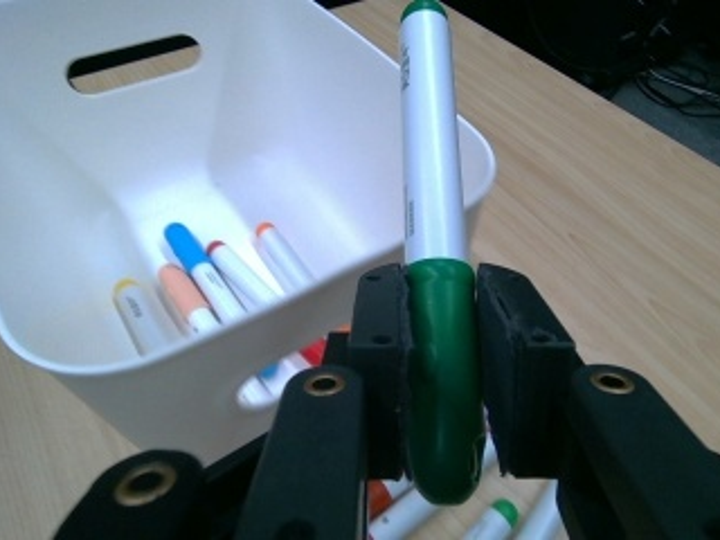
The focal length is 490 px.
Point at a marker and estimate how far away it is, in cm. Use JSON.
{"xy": [444, 439], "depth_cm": 8.4}
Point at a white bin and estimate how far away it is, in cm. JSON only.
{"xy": [246, 140], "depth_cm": 38.4}
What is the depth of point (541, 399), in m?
0.07
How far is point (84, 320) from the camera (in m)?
0.26
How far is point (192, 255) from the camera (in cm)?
31.9
